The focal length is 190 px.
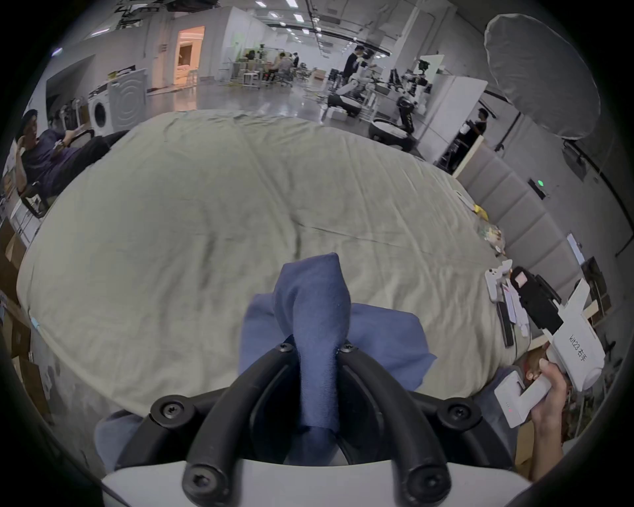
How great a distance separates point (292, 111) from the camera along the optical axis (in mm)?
2606

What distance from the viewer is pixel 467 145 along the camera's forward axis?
99.28 inches

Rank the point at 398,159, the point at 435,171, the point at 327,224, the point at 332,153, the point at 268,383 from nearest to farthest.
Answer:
the point at 268,383 < the point at 327,224 < the point at 332,153 < the point at 398,159 < the point at 435,171

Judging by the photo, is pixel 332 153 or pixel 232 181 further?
pixel 332 153

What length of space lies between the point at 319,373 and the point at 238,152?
585 millimetres

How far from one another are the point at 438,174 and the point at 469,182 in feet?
0.831

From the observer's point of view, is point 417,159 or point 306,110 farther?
point 306,110

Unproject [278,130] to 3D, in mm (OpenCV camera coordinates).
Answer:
(-154, -496, 641)

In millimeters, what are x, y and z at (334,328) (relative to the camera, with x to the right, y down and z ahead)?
(10, 42, 99)

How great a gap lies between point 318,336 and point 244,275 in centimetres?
21.4

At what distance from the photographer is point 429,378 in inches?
9.89

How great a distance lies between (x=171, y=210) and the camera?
30.5 centimetres

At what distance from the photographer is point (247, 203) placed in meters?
0.366

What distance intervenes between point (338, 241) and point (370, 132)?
2.813 meters

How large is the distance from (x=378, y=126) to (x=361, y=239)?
2.660 metres

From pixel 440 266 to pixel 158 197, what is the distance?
71.3cm

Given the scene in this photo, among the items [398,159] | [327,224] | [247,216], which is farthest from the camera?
[398,159]

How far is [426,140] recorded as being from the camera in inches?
101.07

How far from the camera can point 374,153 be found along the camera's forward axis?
29.65 inches

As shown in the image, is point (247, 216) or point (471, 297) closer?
point (247, 216)

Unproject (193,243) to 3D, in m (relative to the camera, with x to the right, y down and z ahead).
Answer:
(-0.215, -0.020, 0.281)

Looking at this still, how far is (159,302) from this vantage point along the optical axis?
0.686ft

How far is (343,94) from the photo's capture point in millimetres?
2879
